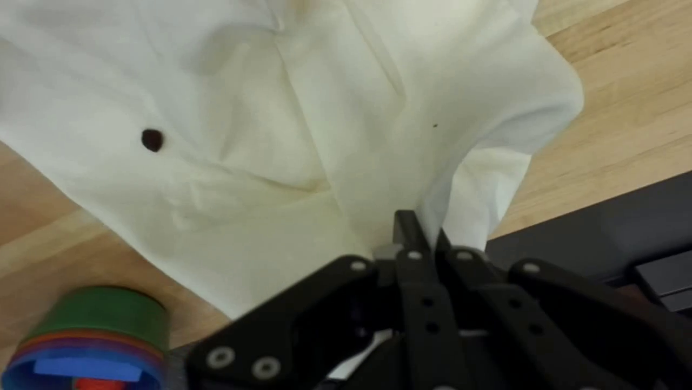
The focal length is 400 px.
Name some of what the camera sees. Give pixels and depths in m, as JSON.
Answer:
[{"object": "bag", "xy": [243, 162], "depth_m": 0.236}]

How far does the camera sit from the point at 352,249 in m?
0.214

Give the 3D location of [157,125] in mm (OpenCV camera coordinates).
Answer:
(-111, -41, 232)

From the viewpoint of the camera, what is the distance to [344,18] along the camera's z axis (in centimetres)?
20.0

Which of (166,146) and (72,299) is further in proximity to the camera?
(72,299)

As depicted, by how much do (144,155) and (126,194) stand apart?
2.9cm

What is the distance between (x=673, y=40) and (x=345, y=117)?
22.4 cm

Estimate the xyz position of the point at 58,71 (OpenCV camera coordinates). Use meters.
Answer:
(-0.158, -0.068, 0.217)

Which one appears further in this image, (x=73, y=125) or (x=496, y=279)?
(x=73, y=125)

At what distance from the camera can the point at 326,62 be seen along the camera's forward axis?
0.686 ft

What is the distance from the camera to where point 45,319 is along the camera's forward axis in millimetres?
336

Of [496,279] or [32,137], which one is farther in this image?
[32,137]

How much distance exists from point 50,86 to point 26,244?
16.3 cm

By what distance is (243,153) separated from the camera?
235 mm

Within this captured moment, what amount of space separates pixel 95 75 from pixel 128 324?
0.221m

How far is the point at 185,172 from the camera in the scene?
244 mm

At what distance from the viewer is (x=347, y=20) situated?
200mm

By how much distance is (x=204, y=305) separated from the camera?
0.400m
